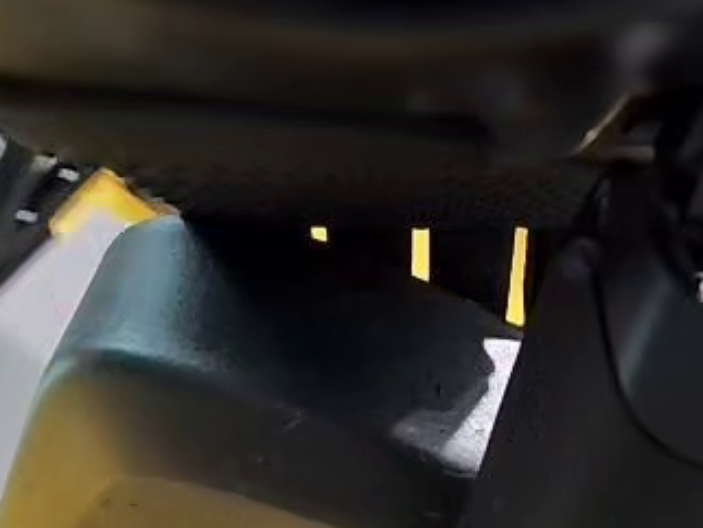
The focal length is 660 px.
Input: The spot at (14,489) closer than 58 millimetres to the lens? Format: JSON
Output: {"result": false}
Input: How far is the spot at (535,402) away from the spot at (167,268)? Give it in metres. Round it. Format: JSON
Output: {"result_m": 0.05}
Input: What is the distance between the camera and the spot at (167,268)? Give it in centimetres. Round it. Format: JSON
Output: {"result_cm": 10}
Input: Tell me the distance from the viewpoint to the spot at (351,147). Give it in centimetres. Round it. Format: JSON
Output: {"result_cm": 6}
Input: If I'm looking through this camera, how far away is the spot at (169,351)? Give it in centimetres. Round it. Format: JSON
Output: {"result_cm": 9}
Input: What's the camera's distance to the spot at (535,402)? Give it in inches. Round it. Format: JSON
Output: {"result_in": 3}
